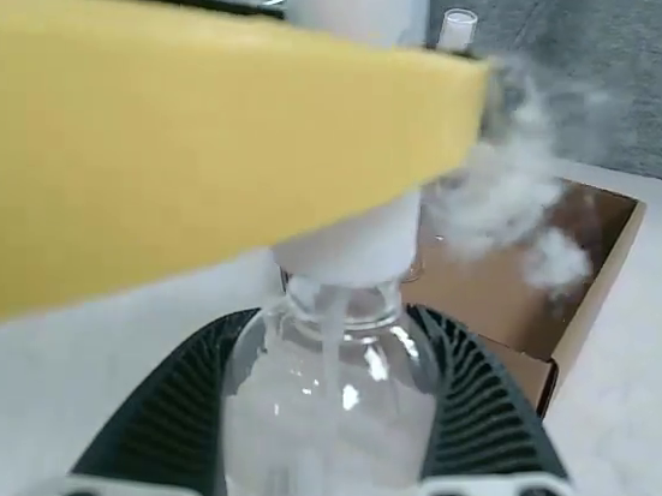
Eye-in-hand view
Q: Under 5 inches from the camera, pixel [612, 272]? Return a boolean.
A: False
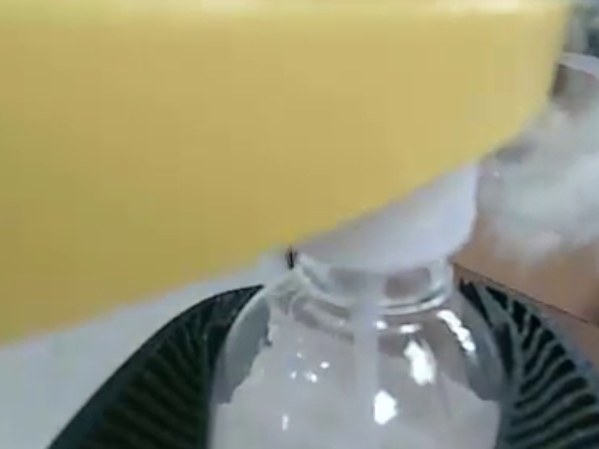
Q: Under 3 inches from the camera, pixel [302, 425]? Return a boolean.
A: False
